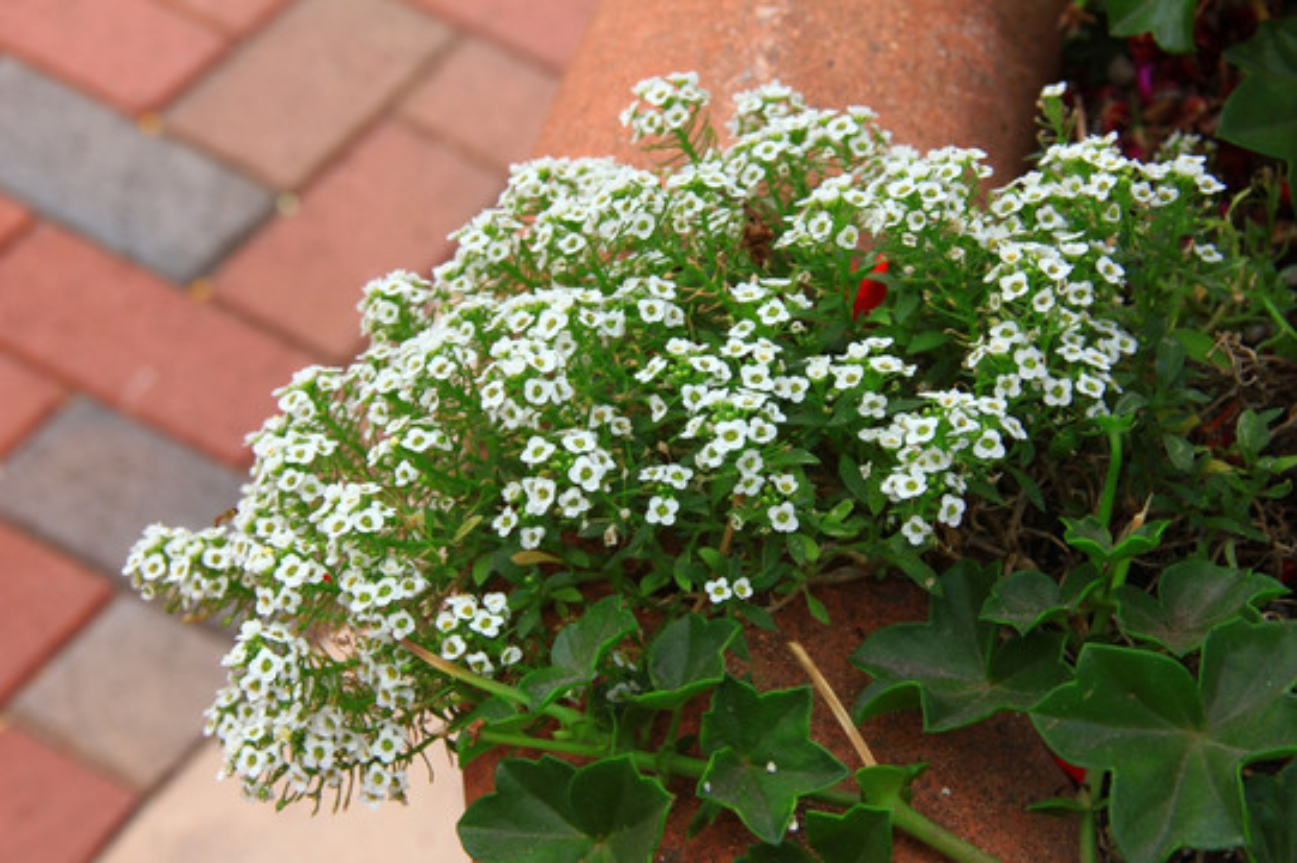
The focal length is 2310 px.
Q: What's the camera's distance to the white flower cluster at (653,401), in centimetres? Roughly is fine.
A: 72
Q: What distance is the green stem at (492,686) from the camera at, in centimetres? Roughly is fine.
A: 70
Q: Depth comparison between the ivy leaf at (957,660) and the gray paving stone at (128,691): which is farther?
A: gray paving stone
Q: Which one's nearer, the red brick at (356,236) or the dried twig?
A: dried twig
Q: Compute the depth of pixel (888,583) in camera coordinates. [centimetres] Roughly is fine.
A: 76
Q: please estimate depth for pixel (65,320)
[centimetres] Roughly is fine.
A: 133
